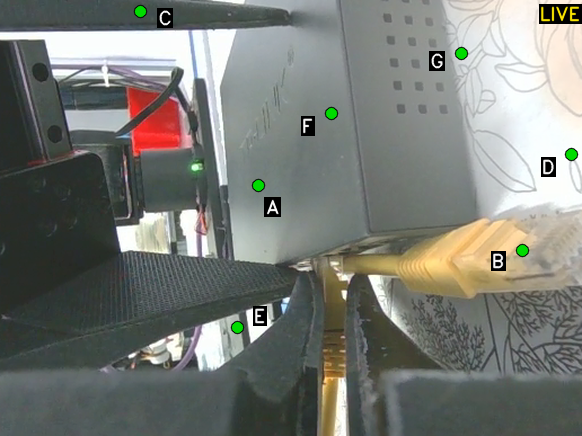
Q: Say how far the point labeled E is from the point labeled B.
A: 38.8 centimetres
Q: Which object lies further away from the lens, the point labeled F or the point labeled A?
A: the point labeled A
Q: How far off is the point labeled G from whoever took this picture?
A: 10.1 centimetres
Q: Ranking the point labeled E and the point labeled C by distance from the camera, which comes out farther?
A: the point labeled E
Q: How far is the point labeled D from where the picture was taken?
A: 7.6 centimetres
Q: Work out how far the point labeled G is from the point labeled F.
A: 3.1 centimetres
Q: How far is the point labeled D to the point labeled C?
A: 9.6 centimetres
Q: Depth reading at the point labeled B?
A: 7.6 centimetres
